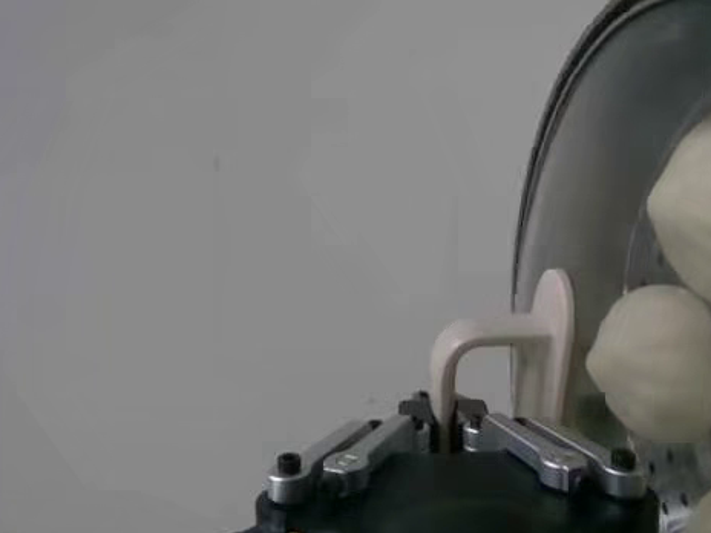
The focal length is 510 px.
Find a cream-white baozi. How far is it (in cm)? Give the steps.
Location: (656, 359)
Endpoints: (657, 285), (657, 440)
Apparent size = 440 - 285 = 155 px
Actual size ≈ 7.5 cm
Depth = focal length * actual size / apparent size = 510 * 7.5 / 155 = 24.7 cm
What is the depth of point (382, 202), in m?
0.47
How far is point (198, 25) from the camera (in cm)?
44.1
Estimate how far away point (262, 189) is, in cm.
46.3
